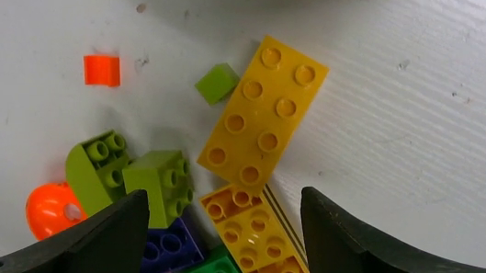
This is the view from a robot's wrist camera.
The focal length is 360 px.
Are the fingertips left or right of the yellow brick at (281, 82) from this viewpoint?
left
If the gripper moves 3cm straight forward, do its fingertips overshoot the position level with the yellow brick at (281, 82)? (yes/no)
no
